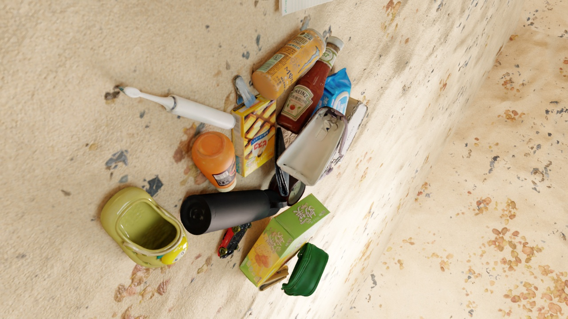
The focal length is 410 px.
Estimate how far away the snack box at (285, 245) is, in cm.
96.7
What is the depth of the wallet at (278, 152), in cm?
84.7
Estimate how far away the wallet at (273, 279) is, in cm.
104.1
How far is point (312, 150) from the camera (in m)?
0.75
